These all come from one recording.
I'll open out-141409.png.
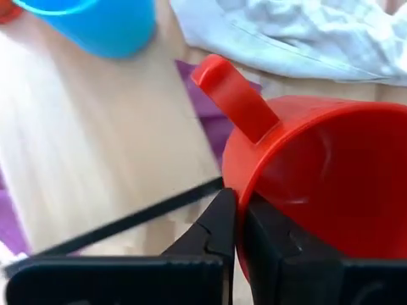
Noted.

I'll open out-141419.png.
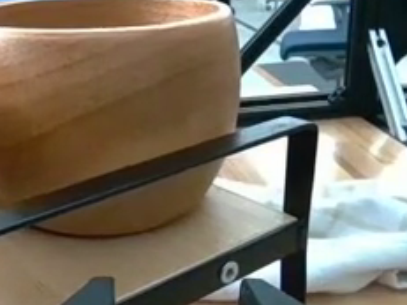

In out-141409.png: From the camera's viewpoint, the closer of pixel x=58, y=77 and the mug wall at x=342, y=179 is the mug wall at x=342, y=179.
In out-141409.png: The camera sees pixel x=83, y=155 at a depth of 9.8in.
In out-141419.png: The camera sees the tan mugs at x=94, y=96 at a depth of 5.8in.
